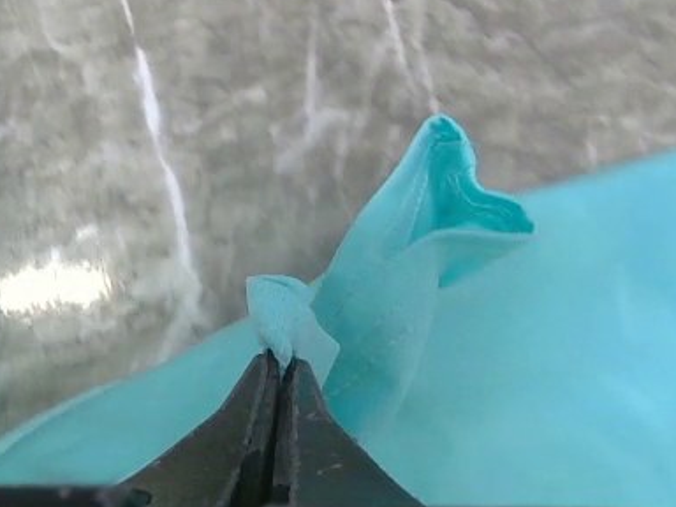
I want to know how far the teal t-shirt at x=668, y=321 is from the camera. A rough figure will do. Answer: The camera is 12 in from the teal t-shirt at x=668, y=321.
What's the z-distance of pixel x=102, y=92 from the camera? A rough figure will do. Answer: Around 10 in.
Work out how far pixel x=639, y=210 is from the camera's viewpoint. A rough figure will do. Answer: It's roughly 12 in from the lens.
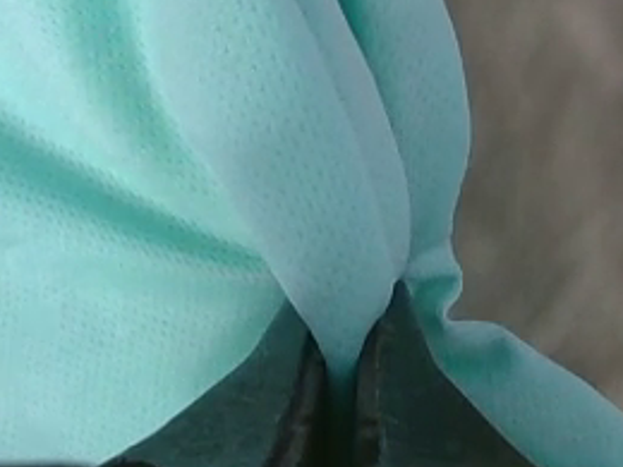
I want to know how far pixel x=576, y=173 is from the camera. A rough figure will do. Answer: The camera is 7 in from pixel x=576, y=173.
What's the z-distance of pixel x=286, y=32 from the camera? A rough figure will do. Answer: Around 5 in.
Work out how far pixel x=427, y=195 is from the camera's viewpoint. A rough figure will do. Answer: It's roughly 6 in from the lens.
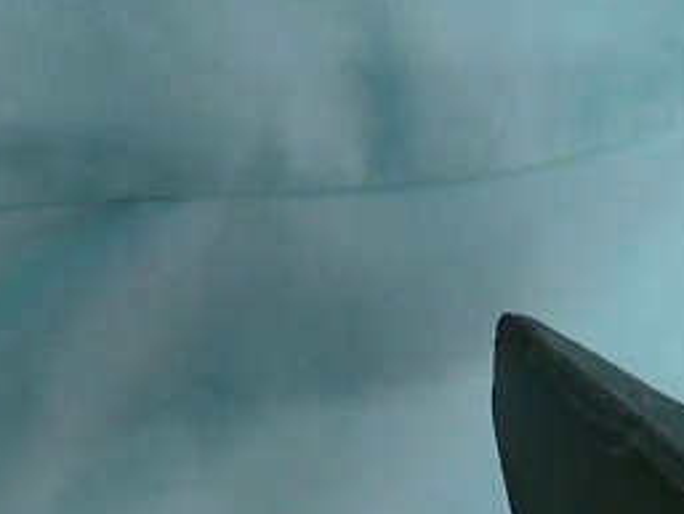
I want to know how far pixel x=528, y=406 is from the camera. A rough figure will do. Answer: The camera is 5 in from pixel x=528, y=406.
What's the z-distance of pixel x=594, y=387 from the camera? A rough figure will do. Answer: Around 5 in.
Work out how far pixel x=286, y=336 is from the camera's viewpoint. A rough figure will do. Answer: It's roughly 7 in from the lens.
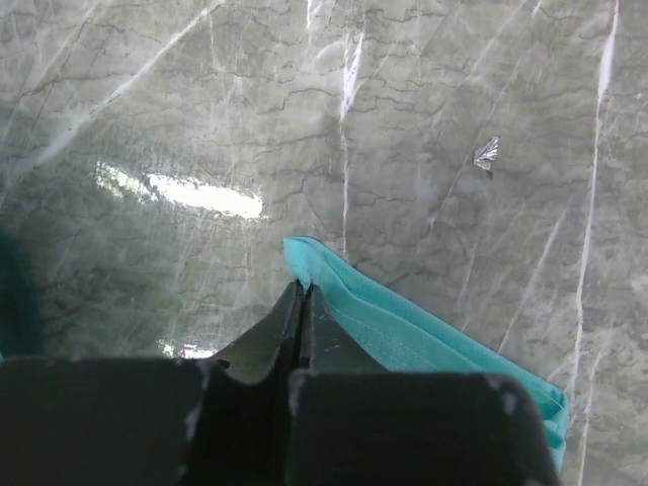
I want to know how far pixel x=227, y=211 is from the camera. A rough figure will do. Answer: The camera is 6 in from pixel x=227, y=211.
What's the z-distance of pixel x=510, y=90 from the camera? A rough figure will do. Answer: Around 6 in.
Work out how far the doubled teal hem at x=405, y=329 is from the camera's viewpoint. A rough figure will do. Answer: It's roughly 6 in from the lens.
